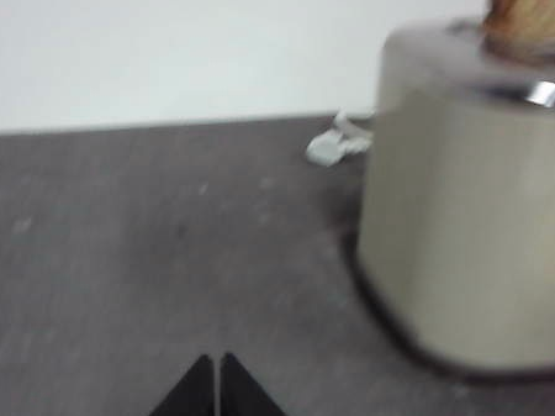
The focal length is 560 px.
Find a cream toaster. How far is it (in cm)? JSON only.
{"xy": [481, 247], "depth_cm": 27.9}
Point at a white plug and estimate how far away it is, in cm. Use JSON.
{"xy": [332, 142], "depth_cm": 60.7}
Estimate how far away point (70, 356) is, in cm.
36.0
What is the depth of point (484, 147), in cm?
25.7
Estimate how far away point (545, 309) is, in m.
0.29
